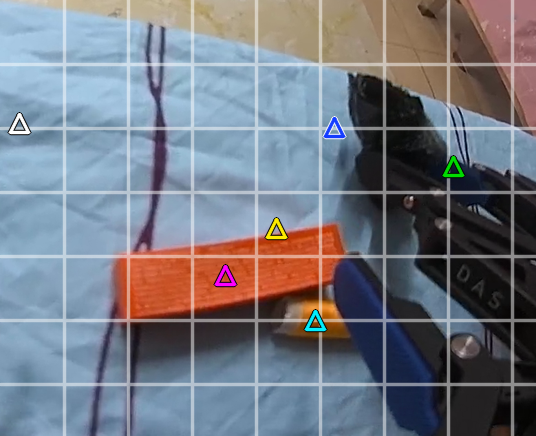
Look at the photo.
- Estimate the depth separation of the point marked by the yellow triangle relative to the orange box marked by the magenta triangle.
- 4 cm
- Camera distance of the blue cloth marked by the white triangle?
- 15 cm
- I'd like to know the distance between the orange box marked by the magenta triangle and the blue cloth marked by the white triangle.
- 11 cm
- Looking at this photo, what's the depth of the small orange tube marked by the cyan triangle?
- 17 cm
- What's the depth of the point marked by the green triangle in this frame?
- 20 cm
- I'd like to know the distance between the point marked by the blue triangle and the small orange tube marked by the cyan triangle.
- 11 cm
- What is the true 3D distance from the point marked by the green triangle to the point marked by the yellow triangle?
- 9 cm
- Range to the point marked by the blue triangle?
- 23 cm
